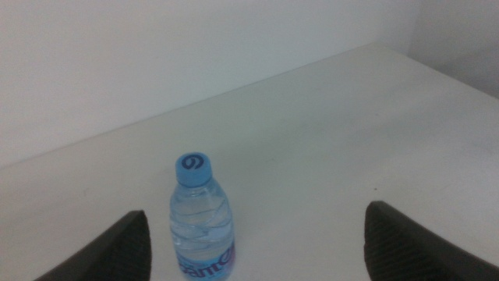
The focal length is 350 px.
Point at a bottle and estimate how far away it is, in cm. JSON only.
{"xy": [201, 225], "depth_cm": 32.4}
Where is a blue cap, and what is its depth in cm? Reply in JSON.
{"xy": [192, 166], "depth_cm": 31.4}
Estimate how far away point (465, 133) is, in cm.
59.2
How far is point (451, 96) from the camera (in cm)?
68.8
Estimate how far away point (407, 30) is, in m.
0.926
